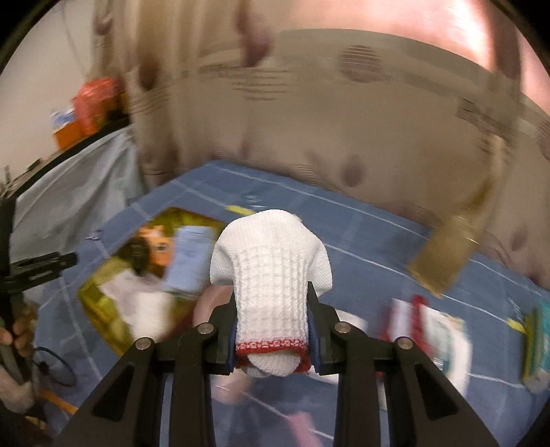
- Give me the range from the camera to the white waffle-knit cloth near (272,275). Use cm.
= 9.5
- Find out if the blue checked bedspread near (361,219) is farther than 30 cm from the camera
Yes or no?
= yes
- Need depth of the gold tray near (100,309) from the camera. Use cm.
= 22.8
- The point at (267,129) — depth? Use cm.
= 46.1
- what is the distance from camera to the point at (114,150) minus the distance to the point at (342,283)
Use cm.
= 33.2
